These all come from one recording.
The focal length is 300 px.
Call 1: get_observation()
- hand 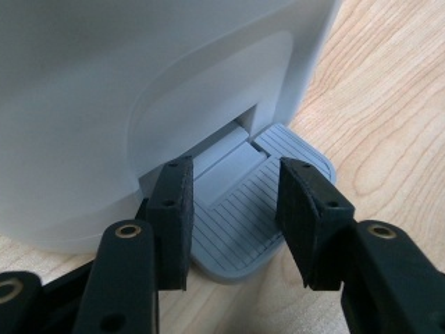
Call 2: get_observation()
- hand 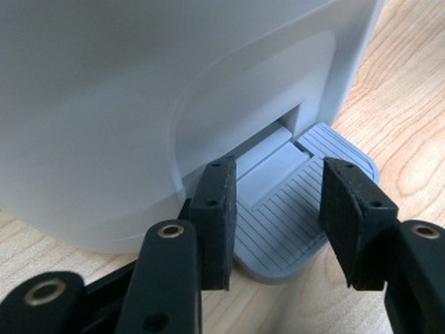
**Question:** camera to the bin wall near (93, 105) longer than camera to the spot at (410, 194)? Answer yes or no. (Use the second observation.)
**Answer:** no

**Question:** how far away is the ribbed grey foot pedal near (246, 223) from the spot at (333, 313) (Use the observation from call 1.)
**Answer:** 44 millimetres or so.

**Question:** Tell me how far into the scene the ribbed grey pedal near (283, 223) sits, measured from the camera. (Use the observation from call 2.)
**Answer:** It's roughly 98 millimetres from the lens.

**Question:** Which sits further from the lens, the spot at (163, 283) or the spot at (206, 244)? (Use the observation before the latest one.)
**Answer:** the spot at (206, 244)

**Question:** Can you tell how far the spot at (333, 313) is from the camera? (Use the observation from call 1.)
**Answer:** 105 millimetres.

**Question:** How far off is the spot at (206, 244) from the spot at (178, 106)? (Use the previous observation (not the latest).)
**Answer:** About 46 millimetres.

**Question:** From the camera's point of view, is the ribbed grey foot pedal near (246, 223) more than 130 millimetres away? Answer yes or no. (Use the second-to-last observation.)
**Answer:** no

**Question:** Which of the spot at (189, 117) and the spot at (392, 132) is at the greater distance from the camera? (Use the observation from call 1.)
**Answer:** It would be the spot at (392, 132).

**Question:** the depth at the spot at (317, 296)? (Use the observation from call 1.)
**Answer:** Its depth is about 107 millimetres.

